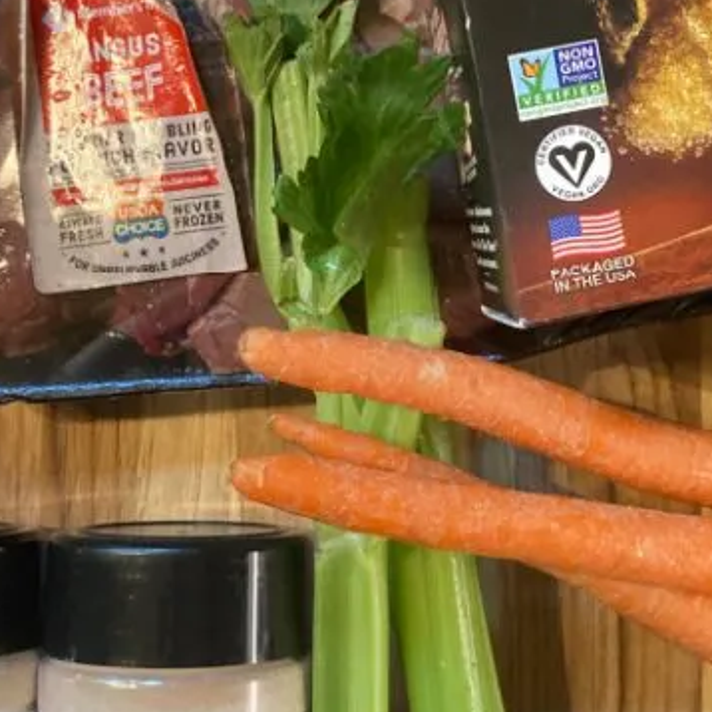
[request] What length does the spice jar lid at (x=178, y=595) have?
[reply] 6.1 cm
[request] How far is the carrot at (x=655, y=545) from where the picture was taken?
[reply] 50.9 cm
